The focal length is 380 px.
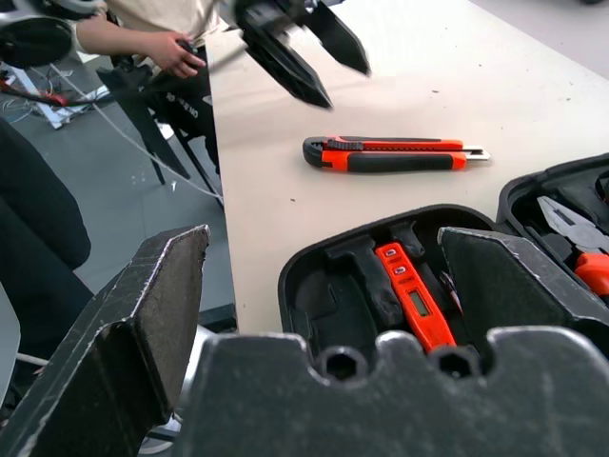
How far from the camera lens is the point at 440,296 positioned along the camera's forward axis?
21.9cm

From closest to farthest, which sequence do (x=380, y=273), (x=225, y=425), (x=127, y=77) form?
(x=225, y=425), (x=380, y=273), (x=127, y=77)

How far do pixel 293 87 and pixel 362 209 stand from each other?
117 mm

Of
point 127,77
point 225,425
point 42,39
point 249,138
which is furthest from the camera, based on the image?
point 127,77

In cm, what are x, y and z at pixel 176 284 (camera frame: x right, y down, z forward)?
(-2.5, 1.2, 7.6)

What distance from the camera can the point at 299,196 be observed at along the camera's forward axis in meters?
0.316

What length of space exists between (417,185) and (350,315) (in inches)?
5.21

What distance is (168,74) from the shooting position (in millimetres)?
999

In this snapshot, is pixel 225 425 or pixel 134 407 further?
pixel 134 407

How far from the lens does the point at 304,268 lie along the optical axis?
237 millimetres

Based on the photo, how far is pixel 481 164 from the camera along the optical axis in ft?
1.016

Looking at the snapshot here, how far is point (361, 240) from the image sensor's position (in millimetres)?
242

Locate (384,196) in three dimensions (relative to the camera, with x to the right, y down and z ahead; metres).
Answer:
(0.068, -0.023, 0.301)

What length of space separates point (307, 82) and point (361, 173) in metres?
0.087

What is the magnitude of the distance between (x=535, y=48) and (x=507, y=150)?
7.83 inches

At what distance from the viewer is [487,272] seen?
79 millimetres

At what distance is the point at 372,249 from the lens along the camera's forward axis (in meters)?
0.239

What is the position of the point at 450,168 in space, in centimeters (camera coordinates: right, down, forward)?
(12.3, -4.6, 30.8)

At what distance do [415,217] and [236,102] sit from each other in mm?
283

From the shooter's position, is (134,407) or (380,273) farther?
(380,273)

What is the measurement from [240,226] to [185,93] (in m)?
0.835

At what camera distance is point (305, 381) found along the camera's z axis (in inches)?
1.83

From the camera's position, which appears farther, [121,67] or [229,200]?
[121,67]
